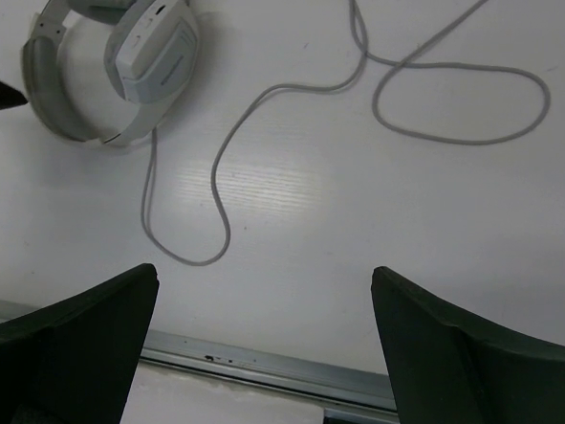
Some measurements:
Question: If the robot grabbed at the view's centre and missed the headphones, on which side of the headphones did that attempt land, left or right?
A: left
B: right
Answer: B

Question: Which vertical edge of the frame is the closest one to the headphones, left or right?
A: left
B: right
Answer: A

